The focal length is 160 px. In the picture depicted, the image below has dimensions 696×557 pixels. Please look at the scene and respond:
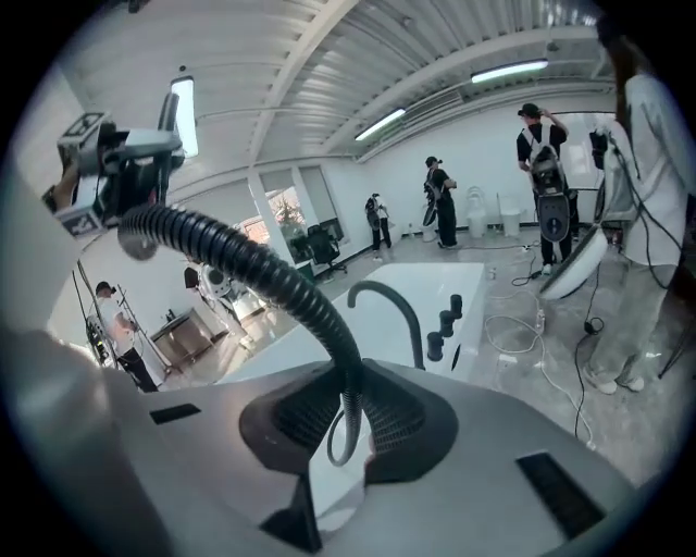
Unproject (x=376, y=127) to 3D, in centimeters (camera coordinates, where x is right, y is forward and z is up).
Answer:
(49.2, 249.3, 296.7)

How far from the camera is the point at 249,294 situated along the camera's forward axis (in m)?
2.906

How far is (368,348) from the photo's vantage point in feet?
3.353

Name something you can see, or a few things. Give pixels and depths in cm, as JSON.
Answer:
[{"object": "tap", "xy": [415, 329], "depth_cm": 30.5}]

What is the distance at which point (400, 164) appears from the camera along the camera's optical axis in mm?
3625

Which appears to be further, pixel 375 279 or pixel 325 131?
pixel 325 131

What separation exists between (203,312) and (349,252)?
3501 millimetres

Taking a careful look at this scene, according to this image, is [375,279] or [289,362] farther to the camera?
[375,279]

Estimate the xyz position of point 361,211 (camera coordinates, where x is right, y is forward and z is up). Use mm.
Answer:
(288, 4472, 1961)

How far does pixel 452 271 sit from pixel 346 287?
1982 mm

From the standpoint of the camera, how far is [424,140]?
2.910 m

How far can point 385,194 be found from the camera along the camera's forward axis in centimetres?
438.1

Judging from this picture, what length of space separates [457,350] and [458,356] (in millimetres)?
58

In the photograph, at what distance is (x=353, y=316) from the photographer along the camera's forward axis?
1.043 m

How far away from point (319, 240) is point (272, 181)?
166.5 cm

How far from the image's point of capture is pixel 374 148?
3535 mm

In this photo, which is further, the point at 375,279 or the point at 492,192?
the point at 492,192

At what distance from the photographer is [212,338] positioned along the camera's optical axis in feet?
7.398
